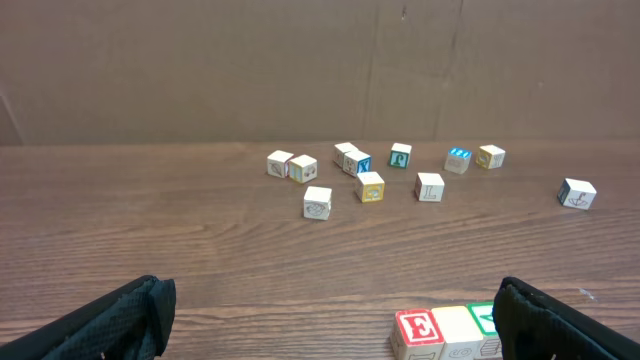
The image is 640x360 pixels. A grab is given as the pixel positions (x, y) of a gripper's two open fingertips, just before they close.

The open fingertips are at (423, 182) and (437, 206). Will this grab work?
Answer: Yes

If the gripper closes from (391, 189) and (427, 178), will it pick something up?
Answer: No

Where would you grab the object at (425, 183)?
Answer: [[403, 190], [446, 190]]

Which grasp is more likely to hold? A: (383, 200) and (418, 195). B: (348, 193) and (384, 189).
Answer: B

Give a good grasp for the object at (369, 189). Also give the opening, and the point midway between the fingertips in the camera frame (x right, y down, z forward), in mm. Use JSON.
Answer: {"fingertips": [[350, 194], [386, 191]], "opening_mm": 54, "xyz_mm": [66, 17, 452]}

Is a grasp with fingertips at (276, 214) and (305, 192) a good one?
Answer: No

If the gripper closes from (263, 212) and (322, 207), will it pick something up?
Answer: No

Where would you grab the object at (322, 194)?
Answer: [[297, 208], [338, 213]]

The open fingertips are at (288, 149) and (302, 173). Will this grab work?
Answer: No

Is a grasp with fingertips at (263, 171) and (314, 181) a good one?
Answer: Yes

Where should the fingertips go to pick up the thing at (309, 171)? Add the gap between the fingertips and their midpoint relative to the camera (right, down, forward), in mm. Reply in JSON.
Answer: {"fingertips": [[263, 170], [321, 177]], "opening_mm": 90, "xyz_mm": [-44, -11, 493]}

